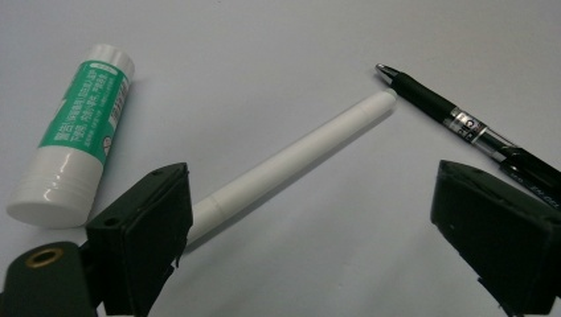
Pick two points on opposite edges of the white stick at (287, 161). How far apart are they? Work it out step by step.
Actual size ≈ 1.3 cm
Edge pixels: (281, 151), (295, 173)
Size in the image = sqrt((295 - 281)^2 + (173 - 151)^2) = 26 px
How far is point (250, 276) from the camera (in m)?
0.116
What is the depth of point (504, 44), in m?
0.216
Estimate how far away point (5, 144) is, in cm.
14.7
